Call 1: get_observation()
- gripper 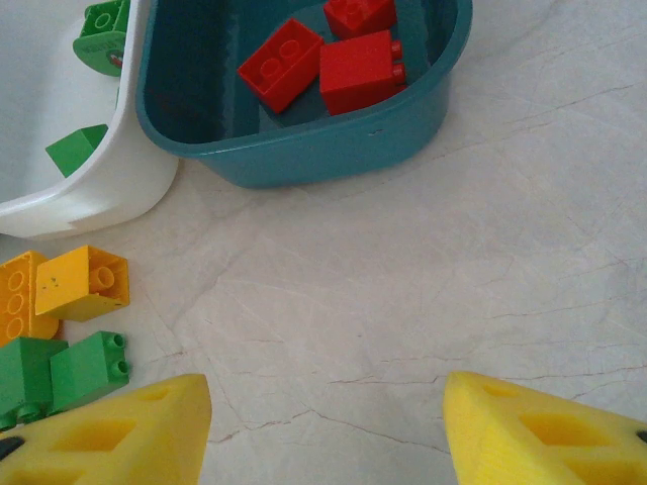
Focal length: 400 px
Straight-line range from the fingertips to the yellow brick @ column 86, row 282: 7.2 in.
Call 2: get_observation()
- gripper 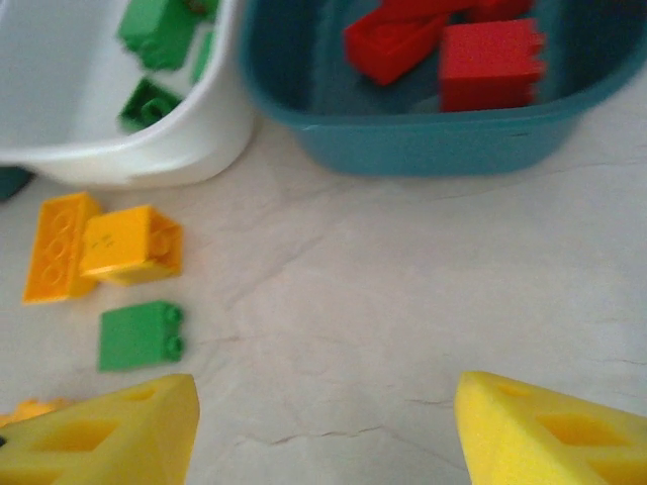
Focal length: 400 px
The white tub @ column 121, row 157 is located 6.2 in from the end effector's fingertips.
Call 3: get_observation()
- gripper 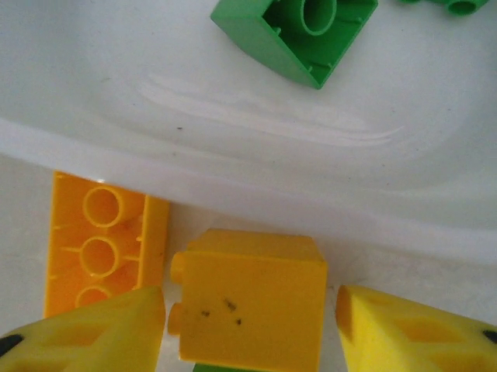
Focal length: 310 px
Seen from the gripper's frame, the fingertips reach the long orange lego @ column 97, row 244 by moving 1.9 in left, 0.5 in up and 0.4 in forward.
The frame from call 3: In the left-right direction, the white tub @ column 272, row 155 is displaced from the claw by 0.3 in right.
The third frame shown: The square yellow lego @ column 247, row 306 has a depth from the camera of 3.2 in.
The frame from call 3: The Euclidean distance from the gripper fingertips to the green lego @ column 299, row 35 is 3.2 in.
